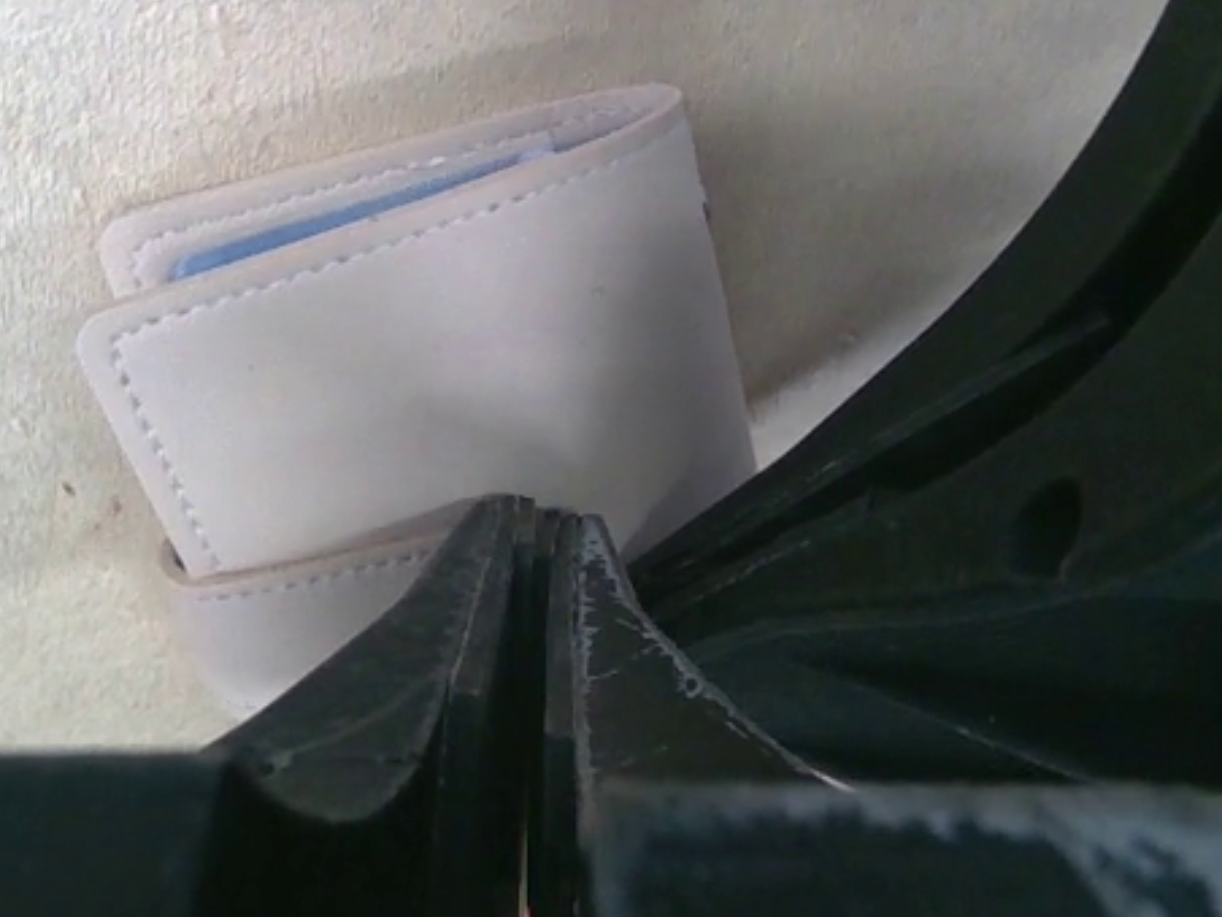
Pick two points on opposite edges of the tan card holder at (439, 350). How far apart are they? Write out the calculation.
Actual size: about 7.6 cm
Edges: (139, 482), (715, 255)
Apparent size = sqrt((715 - 139)^2 + (482 - 255)^2) = 619 px
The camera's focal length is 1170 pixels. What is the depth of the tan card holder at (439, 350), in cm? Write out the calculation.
Distance = focal length * actual size / apparent size = 1170 * 7.6 / 619 = 14.4 cm
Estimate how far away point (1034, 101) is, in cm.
18.0
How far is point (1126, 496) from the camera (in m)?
0.085
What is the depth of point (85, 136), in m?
0.140
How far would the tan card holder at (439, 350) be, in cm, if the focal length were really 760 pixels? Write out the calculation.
Distance = focal length * actual size / apparent size = 760 * 7.6 / 619 = 9.3 cm
